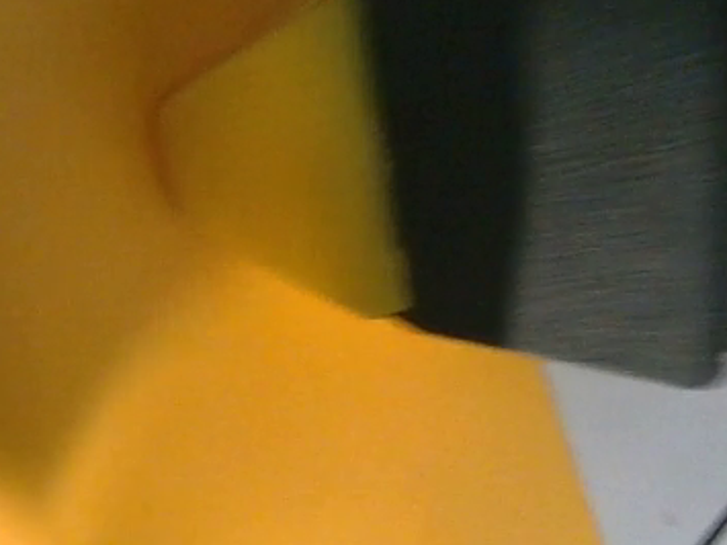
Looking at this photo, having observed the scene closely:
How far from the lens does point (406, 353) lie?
0.435ft

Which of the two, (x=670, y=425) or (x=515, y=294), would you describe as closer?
(x=515, y=294)

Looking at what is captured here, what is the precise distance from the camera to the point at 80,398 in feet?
0.321

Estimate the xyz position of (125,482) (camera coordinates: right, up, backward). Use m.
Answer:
(-0.031, -0.027, -0.101)

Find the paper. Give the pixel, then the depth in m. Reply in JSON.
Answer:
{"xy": [267, 435], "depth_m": 0.114}

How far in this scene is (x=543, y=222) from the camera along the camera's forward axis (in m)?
0.081

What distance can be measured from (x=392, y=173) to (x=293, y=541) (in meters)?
0.062

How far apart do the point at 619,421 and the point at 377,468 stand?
64 mm

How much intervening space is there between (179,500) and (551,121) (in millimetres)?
67

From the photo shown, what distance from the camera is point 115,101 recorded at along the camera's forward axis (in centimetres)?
10.5

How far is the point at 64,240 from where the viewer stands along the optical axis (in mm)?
99

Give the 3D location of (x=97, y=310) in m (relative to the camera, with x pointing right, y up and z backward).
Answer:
(-0.034, -0.005, -0.101)

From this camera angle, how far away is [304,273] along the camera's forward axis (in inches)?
3.61

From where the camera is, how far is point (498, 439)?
0.472ft

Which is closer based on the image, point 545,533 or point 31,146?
point 31,146

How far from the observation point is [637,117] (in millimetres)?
77

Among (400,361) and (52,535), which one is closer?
(52,535)
